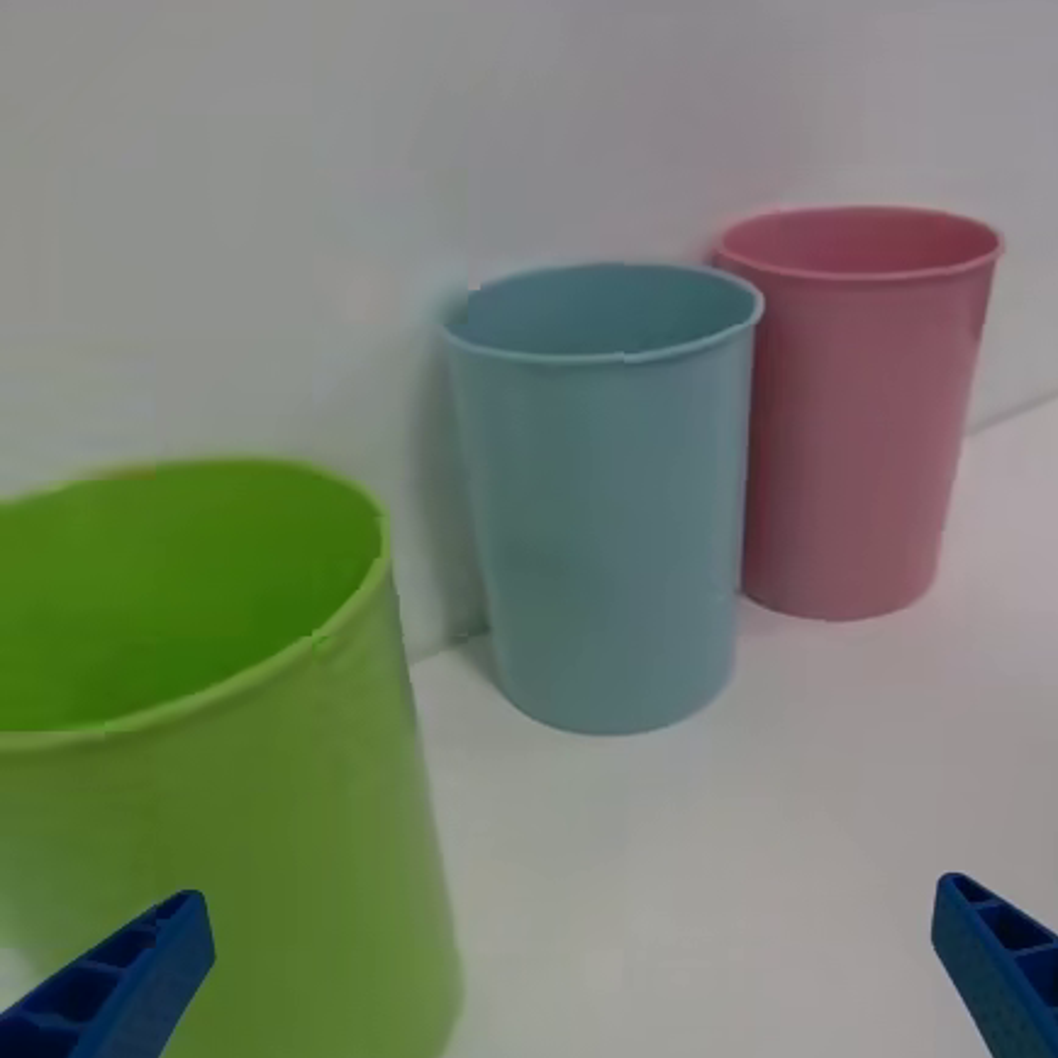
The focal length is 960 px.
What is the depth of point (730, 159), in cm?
57.8
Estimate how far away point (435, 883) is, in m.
0.363
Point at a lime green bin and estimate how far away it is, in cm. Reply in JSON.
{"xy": [218, 808], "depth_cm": 25.3}
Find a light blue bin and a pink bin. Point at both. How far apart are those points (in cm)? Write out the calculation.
Light blue bin: pixel (608, 503), depth ≈ 46.2 cm
Pink bin: pixel (854, 418), depth ≈ 54.2 cm
Offset in the image plane ≈ 15.4 cm
Depth offset = 54.2 - 46.2 = 8.0 cm
Total distance = √(offset in the image plane² + depth offset²) = √(15.4² + 8.0²) = 17.4 cm
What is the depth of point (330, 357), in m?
0.505
